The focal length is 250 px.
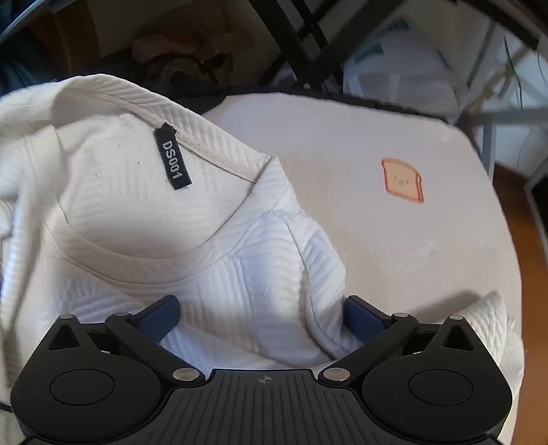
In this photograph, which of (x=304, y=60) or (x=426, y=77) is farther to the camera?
(x=426, y=77)

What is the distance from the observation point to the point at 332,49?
0.249 metres

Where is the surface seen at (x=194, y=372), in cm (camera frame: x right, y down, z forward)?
(-1.7, 3.4, 5.8)

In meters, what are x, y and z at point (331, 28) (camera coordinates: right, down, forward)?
(0.185, -0.564, 0.500)

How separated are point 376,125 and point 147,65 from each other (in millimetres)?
456

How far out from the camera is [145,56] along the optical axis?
0.397 meters

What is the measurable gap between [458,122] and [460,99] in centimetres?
6.7

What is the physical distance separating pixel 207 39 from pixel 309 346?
66.3 cm

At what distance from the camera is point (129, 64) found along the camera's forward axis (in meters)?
0.398

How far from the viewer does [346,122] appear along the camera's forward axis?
0.743 feet

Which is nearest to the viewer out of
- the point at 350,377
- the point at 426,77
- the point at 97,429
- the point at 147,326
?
the point at 97,429

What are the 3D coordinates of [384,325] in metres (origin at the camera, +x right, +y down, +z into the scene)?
(0.047, 0.034, 0.087)

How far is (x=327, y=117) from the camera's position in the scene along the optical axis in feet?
0.750

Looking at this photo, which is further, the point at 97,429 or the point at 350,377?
the point at 350,377

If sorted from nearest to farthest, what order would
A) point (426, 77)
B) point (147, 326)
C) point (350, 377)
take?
point (350, 377)
point (147, 326)
point (426, 77)

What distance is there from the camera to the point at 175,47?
1.351 ft

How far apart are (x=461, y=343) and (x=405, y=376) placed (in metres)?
0.033

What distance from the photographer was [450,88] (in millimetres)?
366

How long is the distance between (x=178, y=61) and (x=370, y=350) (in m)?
0.575

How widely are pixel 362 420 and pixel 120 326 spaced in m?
0.079

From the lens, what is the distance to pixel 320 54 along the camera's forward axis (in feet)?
0.859

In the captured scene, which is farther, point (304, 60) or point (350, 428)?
point (304, 60)

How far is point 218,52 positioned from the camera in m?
0.491
